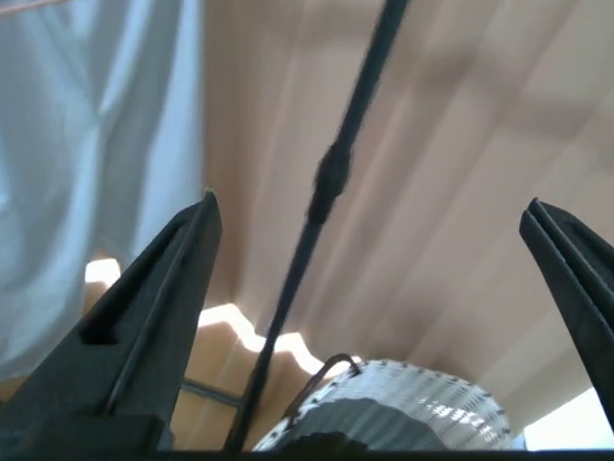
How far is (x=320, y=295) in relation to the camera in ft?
3.046

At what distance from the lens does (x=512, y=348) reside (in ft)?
2.855

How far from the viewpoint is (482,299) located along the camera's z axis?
80.8 cm

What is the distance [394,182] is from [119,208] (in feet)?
1.487

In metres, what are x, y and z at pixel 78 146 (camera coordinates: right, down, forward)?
(-0.298, -0.110, 0.569)

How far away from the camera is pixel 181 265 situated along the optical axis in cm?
11.6

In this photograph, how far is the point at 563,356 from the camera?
2.720 feet

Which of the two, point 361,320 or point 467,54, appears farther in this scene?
point 361,320

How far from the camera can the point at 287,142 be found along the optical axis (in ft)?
2.250

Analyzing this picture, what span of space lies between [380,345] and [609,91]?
0.718 metres

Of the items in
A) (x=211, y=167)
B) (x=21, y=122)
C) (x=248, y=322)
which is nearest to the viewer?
(x=21, y=122)

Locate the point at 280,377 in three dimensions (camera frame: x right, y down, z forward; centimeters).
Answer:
(-6.2, 36.1, 102.4)

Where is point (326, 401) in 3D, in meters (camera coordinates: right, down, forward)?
(0.030, 0.253, 0.610)

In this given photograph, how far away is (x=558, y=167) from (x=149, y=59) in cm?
60.1

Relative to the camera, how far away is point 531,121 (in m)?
0.560

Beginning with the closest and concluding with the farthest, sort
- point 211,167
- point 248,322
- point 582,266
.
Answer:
point 582,266 < point 211,167 < point 248,322

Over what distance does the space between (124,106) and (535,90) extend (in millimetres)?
554

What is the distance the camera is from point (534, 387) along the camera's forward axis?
36.37 inches

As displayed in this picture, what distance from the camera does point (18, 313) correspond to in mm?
674

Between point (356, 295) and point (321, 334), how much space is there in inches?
7.65

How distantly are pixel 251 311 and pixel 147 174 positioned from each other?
47.4cm

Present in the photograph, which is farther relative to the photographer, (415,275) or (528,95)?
(415,275)

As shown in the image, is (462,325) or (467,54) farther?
(462,325)
